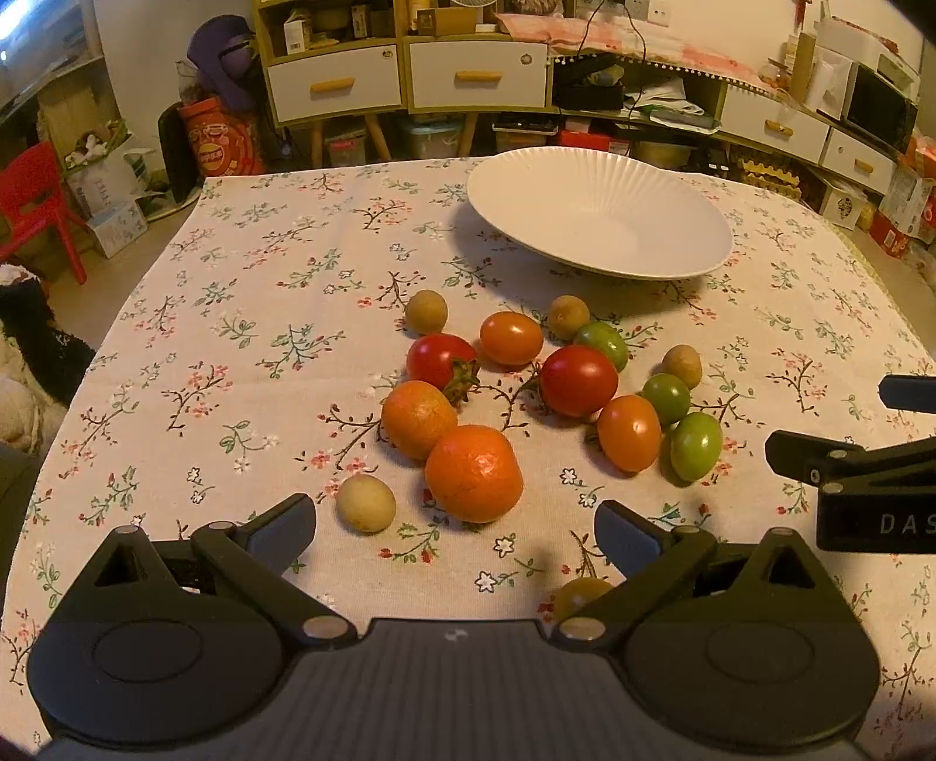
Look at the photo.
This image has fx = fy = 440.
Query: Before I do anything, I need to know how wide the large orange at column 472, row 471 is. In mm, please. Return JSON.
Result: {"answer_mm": 37}
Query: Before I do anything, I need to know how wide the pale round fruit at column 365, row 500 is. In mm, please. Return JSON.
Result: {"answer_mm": 28}
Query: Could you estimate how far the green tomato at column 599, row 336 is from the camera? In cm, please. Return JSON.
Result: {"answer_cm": 22.8}
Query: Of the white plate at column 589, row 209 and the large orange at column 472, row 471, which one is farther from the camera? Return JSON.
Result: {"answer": "white plate"}
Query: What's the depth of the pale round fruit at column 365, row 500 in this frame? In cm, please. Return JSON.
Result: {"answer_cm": 18.2}
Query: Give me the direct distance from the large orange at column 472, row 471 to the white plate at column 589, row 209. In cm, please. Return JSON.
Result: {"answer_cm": 28.0}
